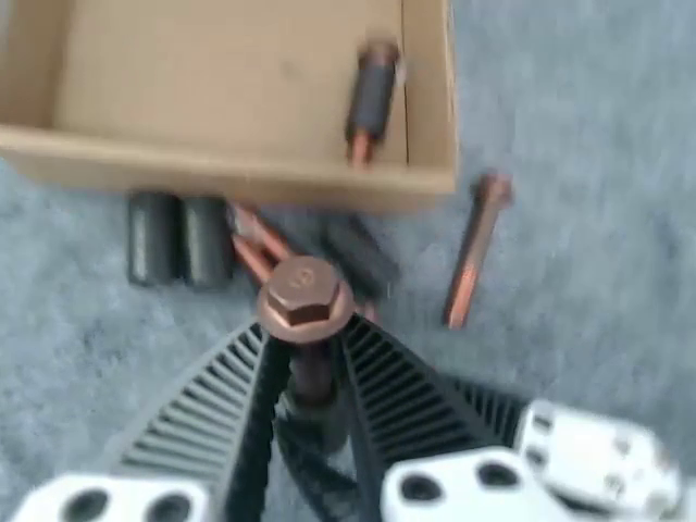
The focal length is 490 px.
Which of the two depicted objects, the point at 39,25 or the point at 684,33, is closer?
the point at 39,25

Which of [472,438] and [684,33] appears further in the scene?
[684,33]

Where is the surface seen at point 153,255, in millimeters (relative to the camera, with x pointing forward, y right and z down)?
(174, -69, -3)

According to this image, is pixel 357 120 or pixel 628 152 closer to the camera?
pixel 357 120

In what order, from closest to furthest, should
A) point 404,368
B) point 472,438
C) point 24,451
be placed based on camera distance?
point 472,438
point 404,368
point 24,451

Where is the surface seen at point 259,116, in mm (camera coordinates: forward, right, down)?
(212, -38, -63)

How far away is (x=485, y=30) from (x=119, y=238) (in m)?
0.207

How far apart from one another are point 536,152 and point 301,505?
0.627 ft

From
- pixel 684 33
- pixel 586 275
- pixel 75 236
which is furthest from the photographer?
pixel 684 33

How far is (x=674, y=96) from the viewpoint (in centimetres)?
27.6

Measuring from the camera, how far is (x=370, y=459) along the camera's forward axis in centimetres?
8.1

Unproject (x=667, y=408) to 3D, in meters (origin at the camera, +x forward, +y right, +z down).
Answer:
(0.222, 0.144, 0.066)

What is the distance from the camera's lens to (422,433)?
0.084 m

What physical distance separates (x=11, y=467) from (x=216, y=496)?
13.0 centimetres

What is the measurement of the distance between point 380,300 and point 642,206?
150 mm

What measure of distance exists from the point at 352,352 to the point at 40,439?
0.125m

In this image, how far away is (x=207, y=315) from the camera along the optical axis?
0.186 m

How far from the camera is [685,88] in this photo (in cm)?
28.0

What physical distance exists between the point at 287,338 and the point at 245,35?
0.548ft

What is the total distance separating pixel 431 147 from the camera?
205mm

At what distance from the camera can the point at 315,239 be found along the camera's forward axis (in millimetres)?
205

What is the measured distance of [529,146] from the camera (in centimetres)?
24.4

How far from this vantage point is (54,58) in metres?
0.191
